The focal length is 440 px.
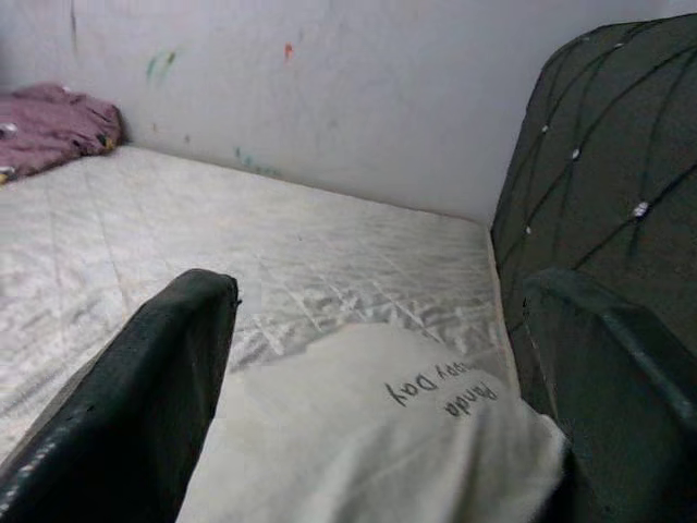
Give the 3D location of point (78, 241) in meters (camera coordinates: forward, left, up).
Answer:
(0.916, 0.558, 0.032)

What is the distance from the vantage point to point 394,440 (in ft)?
1.27

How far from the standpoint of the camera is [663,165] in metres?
0.44

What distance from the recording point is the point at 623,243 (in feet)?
1.58

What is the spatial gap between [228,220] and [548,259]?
28.90 inches

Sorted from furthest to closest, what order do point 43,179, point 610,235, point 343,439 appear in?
point 43,179
point 610,235
point 343,439

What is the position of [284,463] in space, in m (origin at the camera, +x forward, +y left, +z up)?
(0.349, 0.051, -0.162)

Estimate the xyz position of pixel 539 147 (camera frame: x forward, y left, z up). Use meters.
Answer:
(0.931, -0.397, 0.228)

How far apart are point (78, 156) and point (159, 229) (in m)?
0.54

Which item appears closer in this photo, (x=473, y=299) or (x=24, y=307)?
(x=24, y=307)

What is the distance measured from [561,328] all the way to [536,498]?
1.344 ft

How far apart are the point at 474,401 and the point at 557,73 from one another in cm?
78.4

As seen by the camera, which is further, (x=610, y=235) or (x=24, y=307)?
(x=24, y=307)

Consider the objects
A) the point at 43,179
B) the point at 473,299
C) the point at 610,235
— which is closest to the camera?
the point at 610,235

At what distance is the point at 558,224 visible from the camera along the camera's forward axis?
70.2 centimetres

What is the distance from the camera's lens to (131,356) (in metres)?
0.06

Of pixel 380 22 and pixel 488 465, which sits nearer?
pixel 488 465

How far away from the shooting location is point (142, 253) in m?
0.91

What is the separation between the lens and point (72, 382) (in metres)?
0.06

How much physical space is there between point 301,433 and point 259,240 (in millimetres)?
703

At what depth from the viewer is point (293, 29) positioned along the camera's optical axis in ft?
4.09

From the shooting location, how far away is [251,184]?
52.53 inches

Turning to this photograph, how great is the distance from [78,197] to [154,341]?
1216 mm
